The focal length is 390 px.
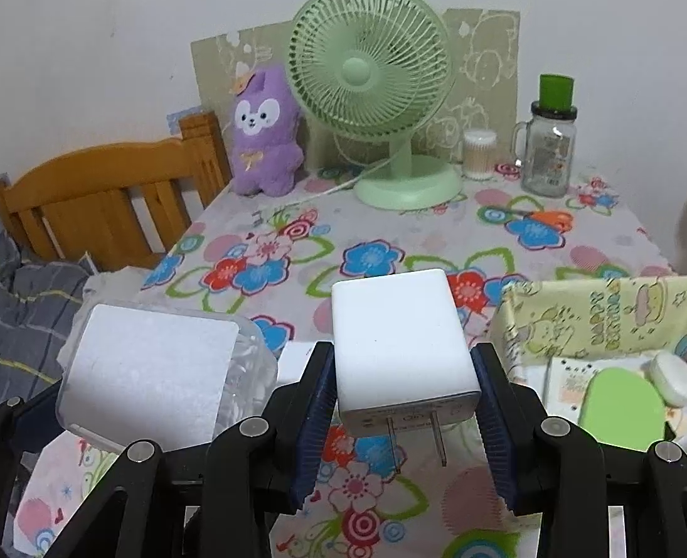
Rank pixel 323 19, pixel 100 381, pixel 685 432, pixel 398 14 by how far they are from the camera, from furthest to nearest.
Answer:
pixel 323 19, pixel 398 14, pixel 685 432, pixel 100 381

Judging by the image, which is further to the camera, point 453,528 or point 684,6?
point 684,6

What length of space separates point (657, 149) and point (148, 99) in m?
1.050

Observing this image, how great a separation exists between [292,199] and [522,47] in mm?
467

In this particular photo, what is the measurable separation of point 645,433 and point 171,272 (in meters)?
0.562

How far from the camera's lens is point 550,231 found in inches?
17.80

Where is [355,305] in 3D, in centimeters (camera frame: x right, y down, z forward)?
(0.4, 0.8, 11.7)

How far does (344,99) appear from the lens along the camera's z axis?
1.407 feet

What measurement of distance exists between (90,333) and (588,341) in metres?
0.324

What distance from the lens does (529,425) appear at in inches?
2.91

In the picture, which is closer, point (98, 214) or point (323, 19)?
point (323, 19)

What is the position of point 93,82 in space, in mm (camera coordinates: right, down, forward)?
(-585, -417, 653)

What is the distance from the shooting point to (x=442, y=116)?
616 mm

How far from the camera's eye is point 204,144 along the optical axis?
0.672 metres

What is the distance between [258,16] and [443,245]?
50.6 cm

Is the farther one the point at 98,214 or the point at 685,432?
the point at 98,214

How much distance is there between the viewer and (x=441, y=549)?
0.204 m

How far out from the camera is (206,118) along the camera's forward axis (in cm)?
64.5

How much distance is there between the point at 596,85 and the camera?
51.1 centimetres

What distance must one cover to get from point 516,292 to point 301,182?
1.623 feet

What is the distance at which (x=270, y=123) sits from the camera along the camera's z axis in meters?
0.586

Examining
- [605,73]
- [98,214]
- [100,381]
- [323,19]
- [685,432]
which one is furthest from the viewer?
[98,214]

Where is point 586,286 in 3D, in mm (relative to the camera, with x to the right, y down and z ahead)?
(172, 8, 236)
